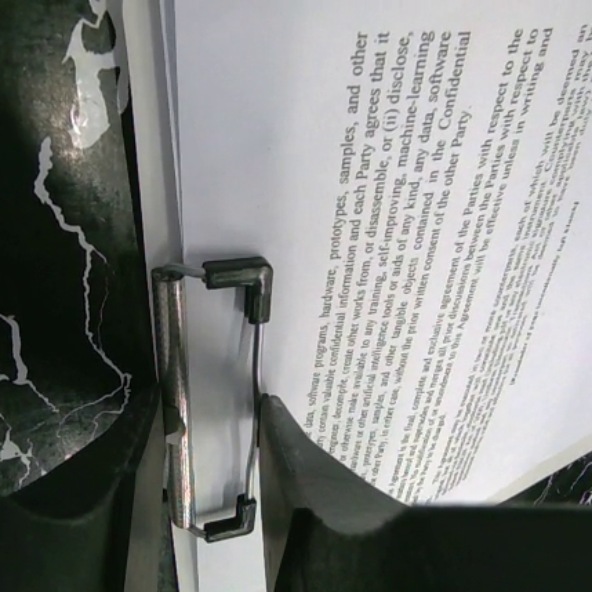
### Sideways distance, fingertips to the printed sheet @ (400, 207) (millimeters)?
right: 50 millimeters

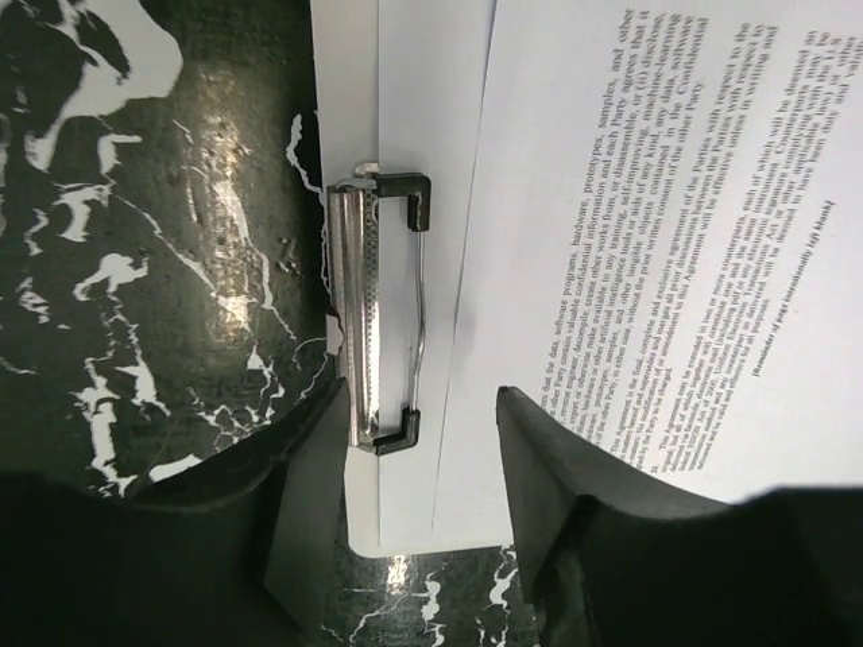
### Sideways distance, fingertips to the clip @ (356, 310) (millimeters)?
left: 22 millimeters

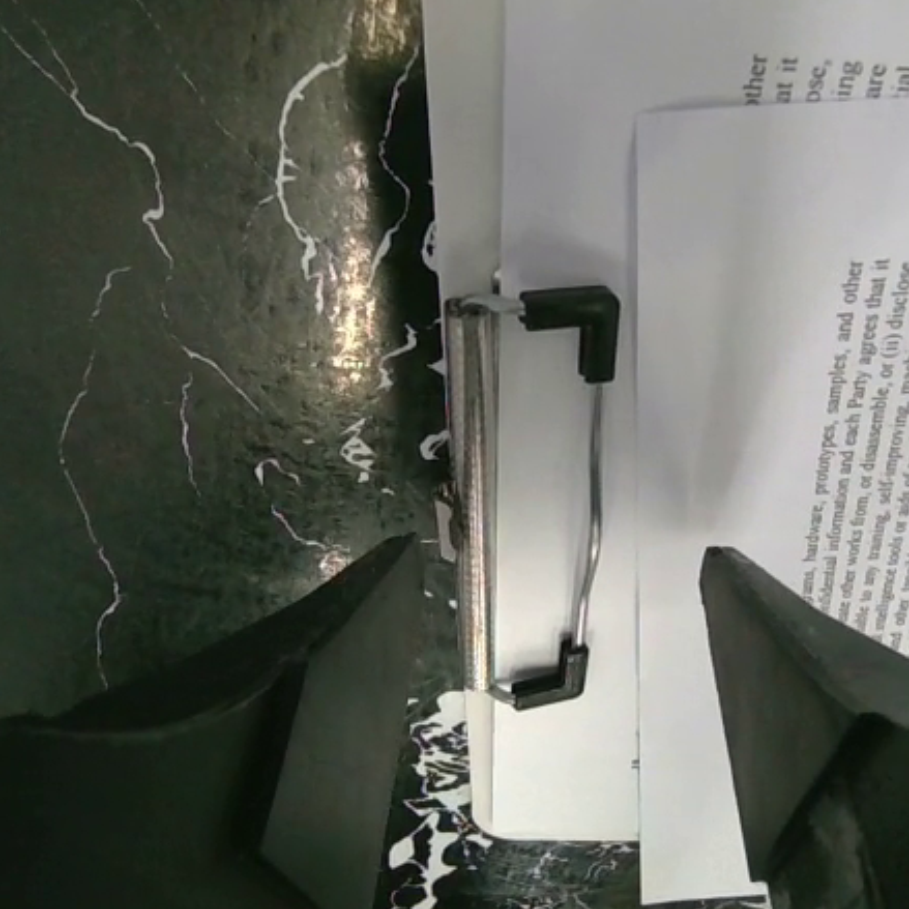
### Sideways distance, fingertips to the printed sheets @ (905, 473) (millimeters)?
right: 65 millimeters

